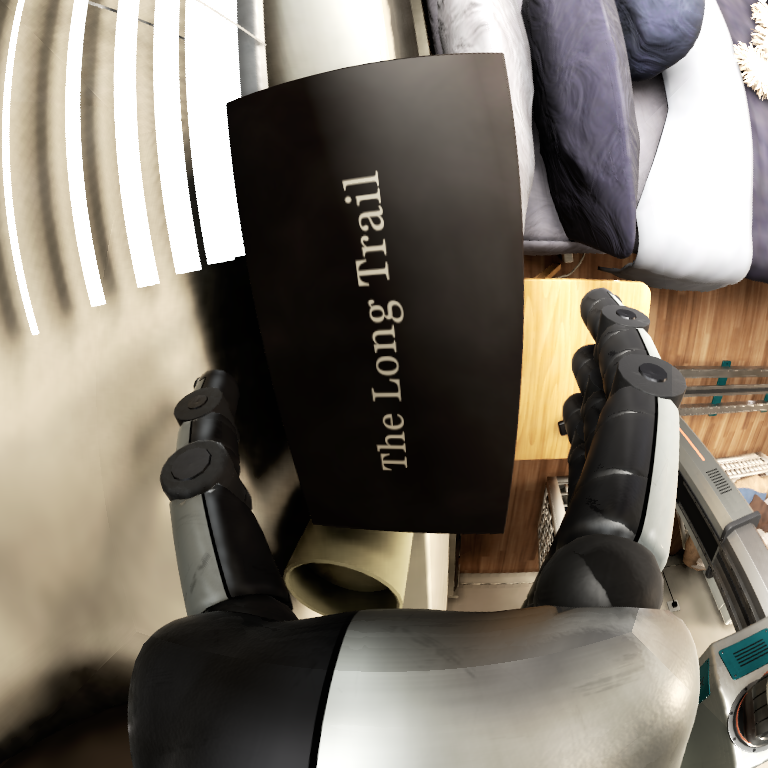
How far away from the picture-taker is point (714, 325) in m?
1.156

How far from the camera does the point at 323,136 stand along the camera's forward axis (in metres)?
0.123

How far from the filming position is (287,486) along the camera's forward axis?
282 mm

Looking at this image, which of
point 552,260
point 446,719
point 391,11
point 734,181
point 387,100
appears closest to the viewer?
point 446,719

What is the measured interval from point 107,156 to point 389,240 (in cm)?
13.2

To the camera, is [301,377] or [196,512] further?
[301,377]

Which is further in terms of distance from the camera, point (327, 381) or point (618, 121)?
point (618, 121)

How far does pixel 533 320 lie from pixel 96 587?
0.779 metres

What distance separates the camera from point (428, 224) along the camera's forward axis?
0.133 m

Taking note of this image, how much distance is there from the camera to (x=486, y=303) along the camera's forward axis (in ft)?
0.468

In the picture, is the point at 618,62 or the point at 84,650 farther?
the point at 618,62

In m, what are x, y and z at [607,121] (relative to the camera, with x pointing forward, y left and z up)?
(0.308, -0.274, 0.322)

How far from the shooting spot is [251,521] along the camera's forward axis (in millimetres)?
80

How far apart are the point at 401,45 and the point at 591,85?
0.283 metres

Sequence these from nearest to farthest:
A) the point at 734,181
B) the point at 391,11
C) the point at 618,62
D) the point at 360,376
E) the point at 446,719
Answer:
the point at 446,719 < the point at 360,376 < the point at 618,62 < the point at 391,11 < the point at 734,181

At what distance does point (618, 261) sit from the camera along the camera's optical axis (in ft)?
3.828

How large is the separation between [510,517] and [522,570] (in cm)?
53.1

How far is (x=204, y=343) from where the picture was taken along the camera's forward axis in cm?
18.6

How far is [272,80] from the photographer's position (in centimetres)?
17.1

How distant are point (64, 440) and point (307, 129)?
0.504ft

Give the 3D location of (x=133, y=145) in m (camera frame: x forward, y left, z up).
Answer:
(0.085, 0.085, 0.081)

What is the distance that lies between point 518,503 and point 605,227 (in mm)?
1640

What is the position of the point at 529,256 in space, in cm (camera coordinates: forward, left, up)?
(124.1, -54.4, 47.7)
